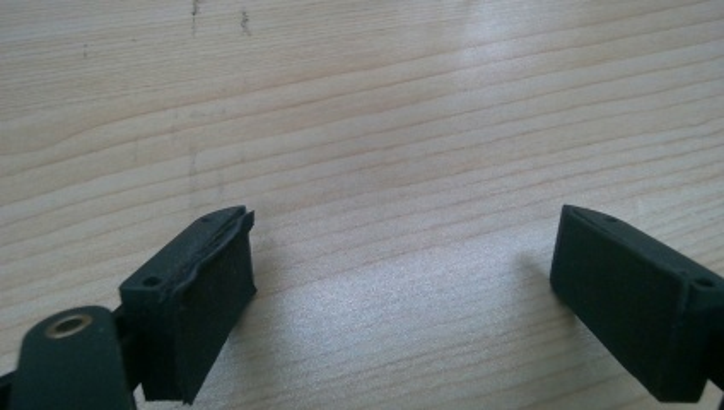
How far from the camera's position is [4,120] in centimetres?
13.1

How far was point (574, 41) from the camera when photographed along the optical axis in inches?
5.81

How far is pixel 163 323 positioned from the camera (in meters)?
0.059

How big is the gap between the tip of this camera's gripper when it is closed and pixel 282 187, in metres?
0.037

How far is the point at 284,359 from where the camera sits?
3.72 inches

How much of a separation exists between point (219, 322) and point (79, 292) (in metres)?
0.057

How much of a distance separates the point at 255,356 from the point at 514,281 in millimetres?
73

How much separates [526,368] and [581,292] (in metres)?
0.026

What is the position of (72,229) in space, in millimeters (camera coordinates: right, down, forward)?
(-88, 7, 111)

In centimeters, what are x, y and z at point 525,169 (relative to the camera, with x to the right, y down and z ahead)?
(5.3, -1.2, 12.0)

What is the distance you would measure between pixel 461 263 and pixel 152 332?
7.8cm

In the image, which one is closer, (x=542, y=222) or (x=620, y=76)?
(x=542, y=222)

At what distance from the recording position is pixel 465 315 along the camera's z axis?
0.099 meters

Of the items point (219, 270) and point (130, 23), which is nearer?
point (219, 270)

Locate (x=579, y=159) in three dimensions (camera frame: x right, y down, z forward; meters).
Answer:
(0.072, -0.015, 0.122)

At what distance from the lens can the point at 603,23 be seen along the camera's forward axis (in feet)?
0.501

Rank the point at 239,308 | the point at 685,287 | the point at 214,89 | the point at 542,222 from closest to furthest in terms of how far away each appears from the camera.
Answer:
1. the point at 685,287
2. the point at 239,308
3. the point at 542,222
4. the point at 214,89

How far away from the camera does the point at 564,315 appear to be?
10.0 cm

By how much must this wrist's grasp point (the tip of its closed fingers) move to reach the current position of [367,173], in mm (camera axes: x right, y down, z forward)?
(-8, -18, 6)

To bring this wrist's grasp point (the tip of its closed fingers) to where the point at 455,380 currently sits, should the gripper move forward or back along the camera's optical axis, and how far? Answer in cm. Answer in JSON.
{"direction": "back", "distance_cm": 2.1}

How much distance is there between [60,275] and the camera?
104mm

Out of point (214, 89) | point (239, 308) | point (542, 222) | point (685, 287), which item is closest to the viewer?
point (685, 287)

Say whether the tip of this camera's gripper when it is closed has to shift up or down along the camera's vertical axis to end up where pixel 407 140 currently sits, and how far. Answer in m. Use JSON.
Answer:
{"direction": "up", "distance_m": 0.029}

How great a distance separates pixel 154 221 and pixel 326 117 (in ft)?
0.211

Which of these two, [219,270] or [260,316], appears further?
[260,316]

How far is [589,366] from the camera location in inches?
3.70
